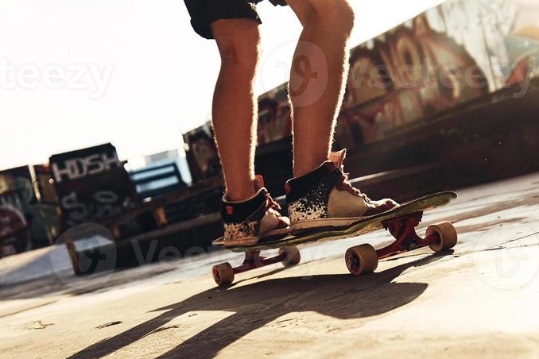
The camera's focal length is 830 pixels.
The scene depth at the skateboard seen at (354, 255) is 1.88 metres.
The distance of the skateboard seen at (354, 255) from the sneaker seen at (330, 198) is about 0.14 metres.
The z-distance from the camera to the sneaker seen at (330, 198) is 1.90 metres.
